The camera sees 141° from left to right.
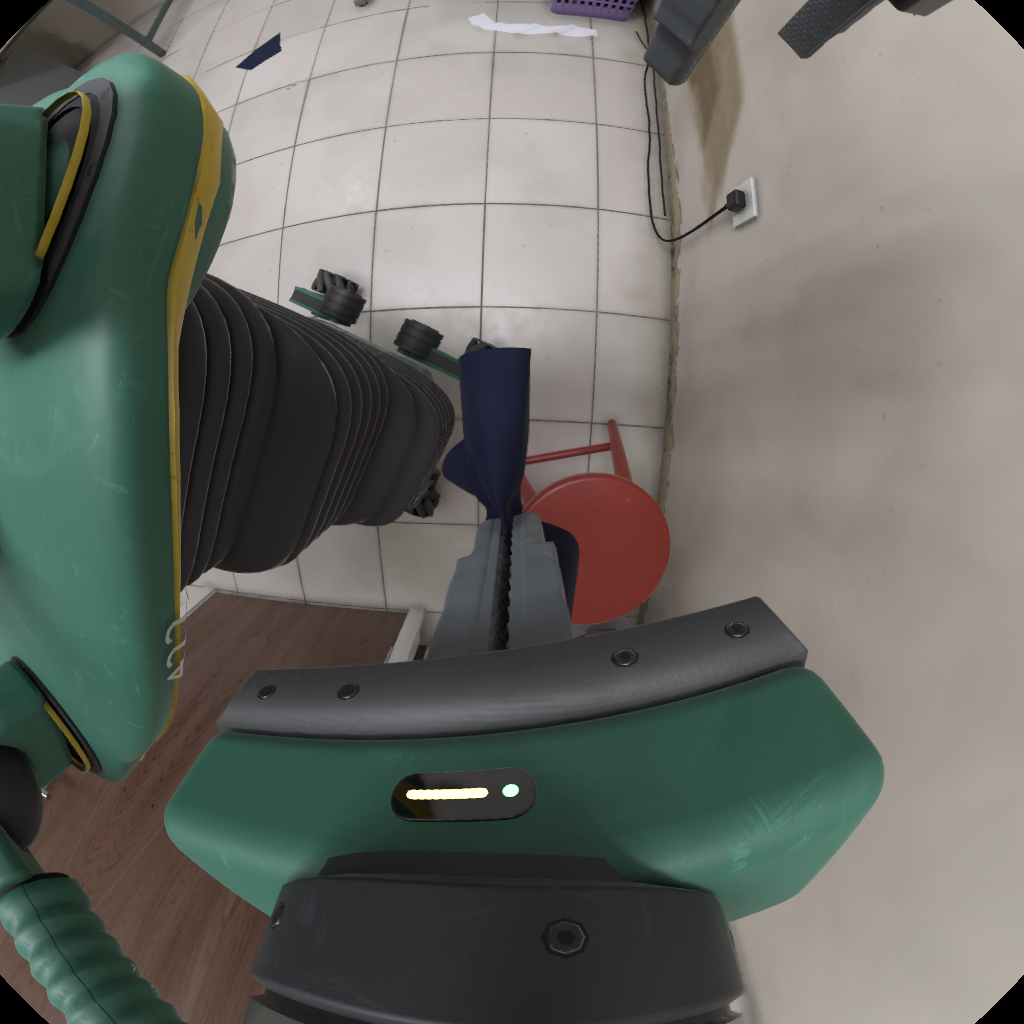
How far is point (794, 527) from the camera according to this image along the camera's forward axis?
0.509 metres

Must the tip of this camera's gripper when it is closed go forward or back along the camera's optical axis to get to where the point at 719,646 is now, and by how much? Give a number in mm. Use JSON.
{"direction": "back", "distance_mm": 124}

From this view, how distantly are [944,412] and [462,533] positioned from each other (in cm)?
111.3

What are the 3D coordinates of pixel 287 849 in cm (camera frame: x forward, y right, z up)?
(3.6, -2.9, -4.4)

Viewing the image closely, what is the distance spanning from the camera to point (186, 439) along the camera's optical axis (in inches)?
9.39

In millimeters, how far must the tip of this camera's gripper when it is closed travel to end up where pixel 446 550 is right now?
1042

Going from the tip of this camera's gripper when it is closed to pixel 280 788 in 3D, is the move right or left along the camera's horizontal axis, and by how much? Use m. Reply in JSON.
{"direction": "left", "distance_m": 0.035}

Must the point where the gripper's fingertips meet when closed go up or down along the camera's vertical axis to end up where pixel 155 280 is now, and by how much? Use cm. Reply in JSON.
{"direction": "up", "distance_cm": 10.7}

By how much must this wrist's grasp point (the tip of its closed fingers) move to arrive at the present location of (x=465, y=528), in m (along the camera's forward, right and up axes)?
(0.996, -0.133, -0.034)

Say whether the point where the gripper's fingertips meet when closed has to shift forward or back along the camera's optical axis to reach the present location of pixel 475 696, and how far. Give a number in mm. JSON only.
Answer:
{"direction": "back", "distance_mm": 122}

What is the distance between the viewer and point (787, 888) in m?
0.036

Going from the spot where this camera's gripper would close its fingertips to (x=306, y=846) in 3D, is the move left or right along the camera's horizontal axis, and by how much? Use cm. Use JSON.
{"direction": "left", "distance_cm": 2.7}

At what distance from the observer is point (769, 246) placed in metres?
0.491

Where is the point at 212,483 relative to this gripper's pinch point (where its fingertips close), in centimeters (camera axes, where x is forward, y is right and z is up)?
(12.4, -27.2, 3.9)

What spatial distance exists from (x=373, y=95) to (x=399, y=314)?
30.39 inches

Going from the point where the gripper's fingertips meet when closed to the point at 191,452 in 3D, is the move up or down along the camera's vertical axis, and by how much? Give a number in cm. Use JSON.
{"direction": "up", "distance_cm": 5.8}

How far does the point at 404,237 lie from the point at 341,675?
1.166 metres

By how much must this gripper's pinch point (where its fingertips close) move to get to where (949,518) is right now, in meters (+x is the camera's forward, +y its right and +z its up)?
(0.049, 0.409, 0.007)

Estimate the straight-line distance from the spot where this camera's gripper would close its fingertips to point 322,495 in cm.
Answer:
31.0

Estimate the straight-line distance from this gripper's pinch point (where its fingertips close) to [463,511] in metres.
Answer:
0.989
